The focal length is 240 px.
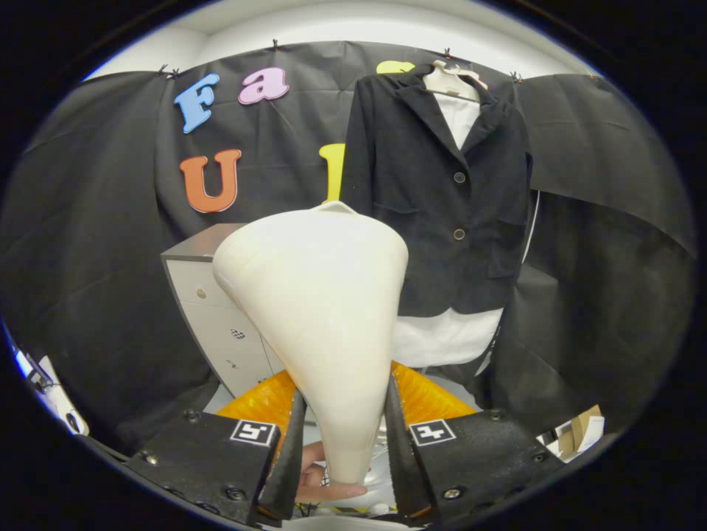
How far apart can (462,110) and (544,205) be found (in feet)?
2.276

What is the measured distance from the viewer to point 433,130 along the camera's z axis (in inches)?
12.14

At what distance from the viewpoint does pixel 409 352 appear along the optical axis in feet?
1.651

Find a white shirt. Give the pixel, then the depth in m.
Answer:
[445, 336], 0.484 m

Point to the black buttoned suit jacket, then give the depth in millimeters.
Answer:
[439,192], 369 millimeters

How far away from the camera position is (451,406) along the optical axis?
0.080 metres

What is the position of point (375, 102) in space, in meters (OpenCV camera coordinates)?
(0.040, -0.329, 0.320)

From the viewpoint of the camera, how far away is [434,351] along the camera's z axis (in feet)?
1.636

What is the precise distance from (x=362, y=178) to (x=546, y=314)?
3.095ft

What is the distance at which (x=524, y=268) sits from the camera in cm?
83.7

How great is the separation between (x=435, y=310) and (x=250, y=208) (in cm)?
66.4

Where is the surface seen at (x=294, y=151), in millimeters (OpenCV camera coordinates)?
(-181, -404, 637)

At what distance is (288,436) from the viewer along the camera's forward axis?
0.206 feet

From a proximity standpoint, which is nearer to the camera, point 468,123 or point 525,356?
point 468,123

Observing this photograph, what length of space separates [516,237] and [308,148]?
2.059 ft

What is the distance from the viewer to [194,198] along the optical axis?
683 mm

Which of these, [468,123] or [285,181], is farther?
[285,181]

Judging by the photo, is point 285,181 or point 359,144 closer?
point 359,144

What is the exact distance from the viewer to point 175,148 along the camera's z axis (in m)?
0.577

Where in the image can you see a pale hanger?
(454, 80)
